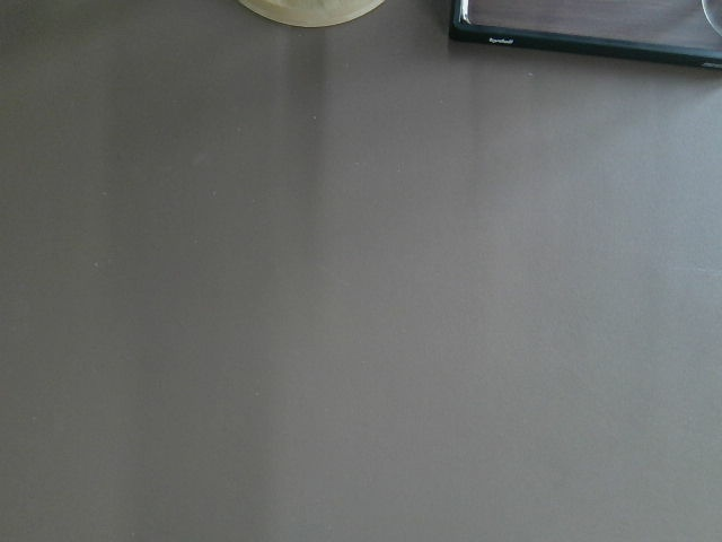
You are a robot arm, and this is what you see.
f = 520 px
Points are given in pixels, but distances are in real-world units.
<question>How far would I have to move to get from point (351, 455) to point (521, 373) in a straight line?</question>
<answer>Somewhere around 12.4 centimeters.</answer>
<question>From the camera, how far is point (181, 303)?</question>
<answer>Maybe 33.8 centimeters.</answer>
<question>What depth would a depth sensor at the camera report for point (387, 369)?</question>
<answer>Close to 34.2 centimeters.</answer>
